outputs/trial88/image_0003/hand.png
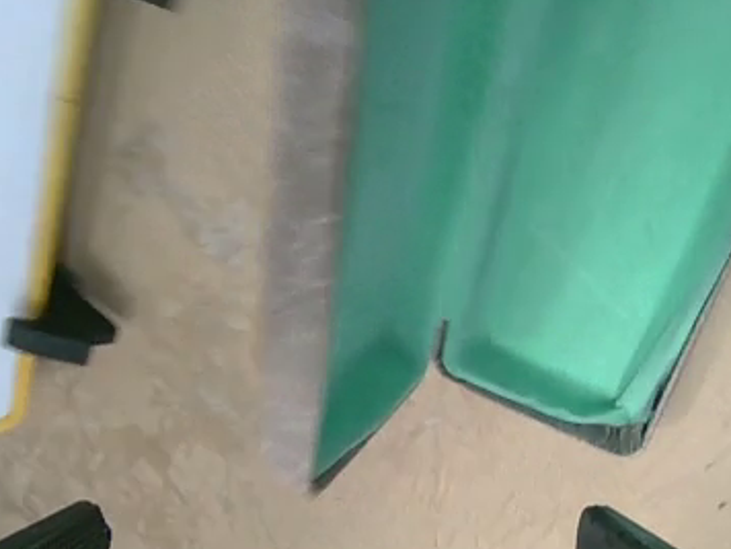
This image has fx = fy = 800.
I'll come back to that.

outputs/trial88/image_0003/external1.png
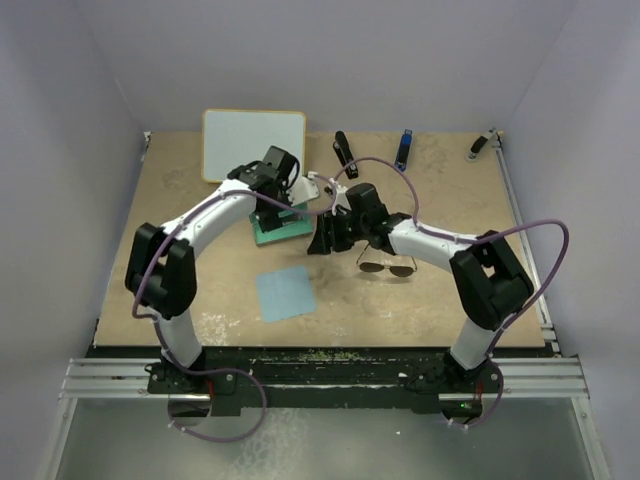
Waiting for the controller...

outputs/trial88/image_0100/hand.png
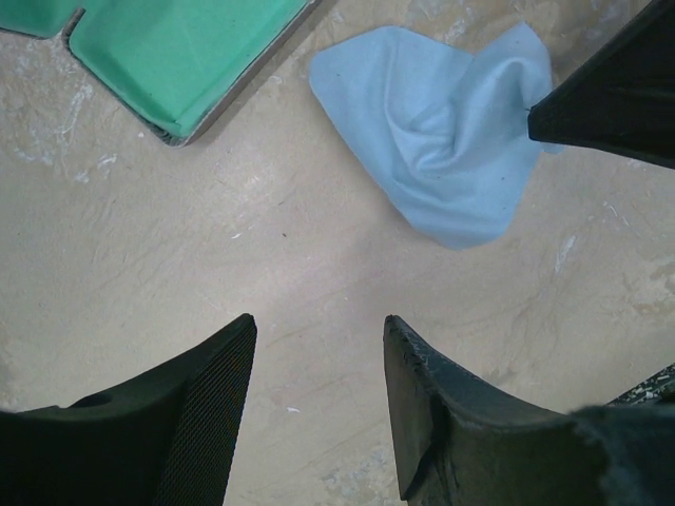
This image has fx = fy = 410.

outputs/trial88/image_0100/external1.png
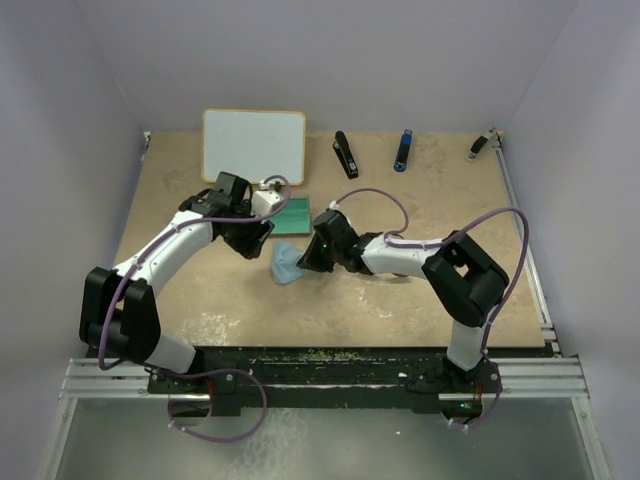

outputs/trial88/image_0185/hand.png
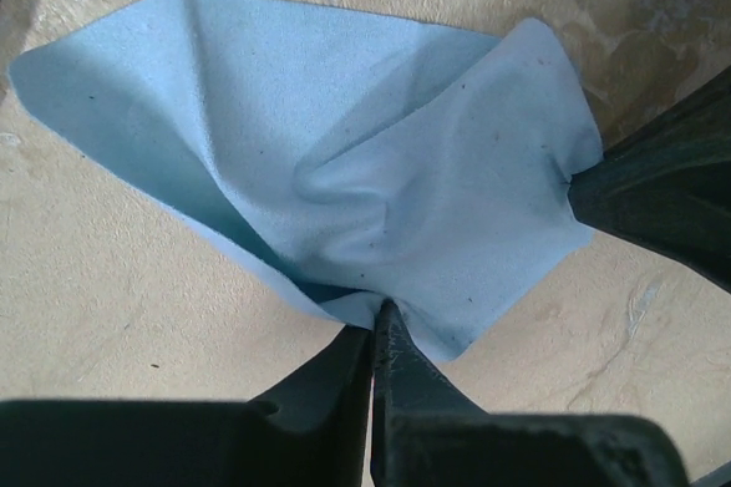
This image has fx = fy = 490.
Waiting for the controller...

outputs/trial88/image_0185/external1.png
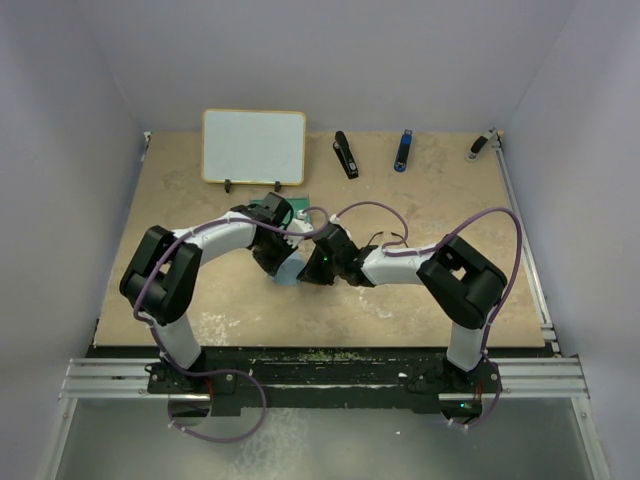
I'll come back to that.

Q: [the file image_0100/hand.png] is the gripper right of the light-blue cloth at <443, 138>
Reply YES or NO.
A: NO.
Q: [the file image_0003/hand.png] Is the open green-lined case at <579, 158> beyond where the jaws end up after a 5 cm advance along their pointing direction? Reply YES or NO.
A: YES.
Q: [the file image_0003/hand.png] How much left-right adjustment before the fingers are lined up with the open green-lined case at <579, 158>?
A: Close to 5.8 cm right.
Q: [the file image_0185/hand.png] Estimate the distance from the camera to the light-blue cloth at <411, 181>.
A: It's 11.6 cm away.
